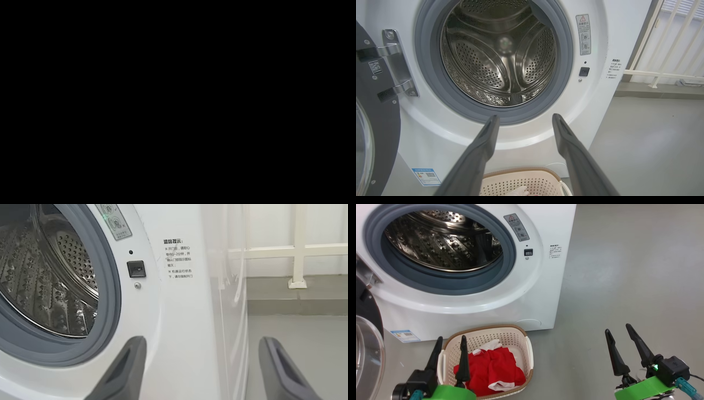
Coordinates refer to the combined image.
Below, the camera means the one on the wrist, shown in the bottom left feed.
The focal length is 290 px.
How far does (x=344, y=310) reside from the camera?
1067 mm

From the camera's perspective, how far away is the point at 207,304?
1.133 ft

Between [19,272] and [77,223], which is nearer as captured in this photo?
[77,223]

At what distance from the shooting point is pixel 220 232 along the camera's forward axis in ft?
1.261

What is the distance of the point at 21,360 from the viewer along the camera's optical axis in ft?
1.717

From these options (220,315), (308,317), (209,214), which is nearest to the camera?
(209,214)

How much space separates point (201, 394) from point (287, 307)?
0.845m

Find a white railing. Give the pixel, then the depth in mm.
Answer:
[345,247], 1119 mm

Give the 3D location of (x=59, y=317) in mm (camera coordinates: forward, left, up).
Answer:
(754, 296, -39)

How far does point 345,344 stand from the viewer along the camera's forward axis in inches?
35.94

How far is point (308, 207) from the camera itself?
1.155 m

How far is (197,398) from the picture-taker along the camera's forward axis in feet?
1.354

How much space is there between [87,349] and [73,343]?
62 mm

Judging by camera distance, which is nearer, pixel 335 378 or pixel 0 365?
pixel 0 365

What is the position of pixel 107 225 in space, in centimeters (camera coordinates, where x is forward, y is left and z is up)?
(36.2, 8.1, 9.3)

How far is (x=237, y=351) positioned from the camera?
57.5cm

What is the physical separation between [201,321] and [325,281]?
108.4cm

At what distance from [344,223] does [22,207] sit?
3.747 feet
